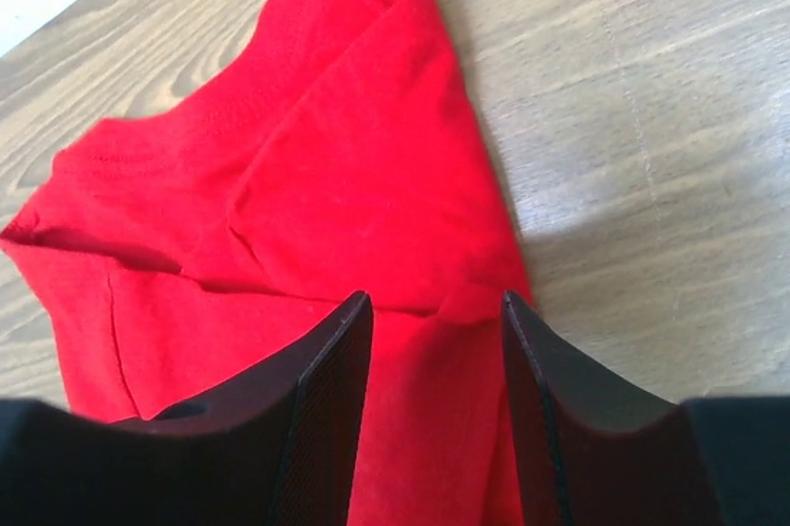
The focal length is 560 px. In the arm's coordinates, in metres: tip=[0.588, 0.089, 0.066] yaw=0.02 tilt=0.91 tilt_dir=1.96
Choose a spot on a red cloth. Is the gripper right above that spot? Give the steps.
Red cloth: pixel (197, 233)
Going straight down, the gripper lands at: (477, 287)
Gap right in the picture ≈ -0.132 m
Gap up in the picture ≈ 0.016 m
Picture right, in the arm's axes = (cos(yaw), sin(yaw)) = (cos(0.02), sin(0.02)) = (1.000, 0.020)
Picture up, in the arm's axes = (-sin(yaw), cos(yaw)) = (-0.020, 1.000)
Move = gap right × picture right + gap up × picture up = -0.132 × (1.000, 0.020) + 0.016 × (-0.020, 1.000) = (-0.132, 0.013) m
New position = tip + move = (0.588, 0.089) + (-0.132, 0.013) = (0.456, 0.102) m
Distance to move = √((-0.132)² + 0.013²) = 0.133 m
Lined up (within 0.02 m)? 0.133 ≥ 0.02, so no
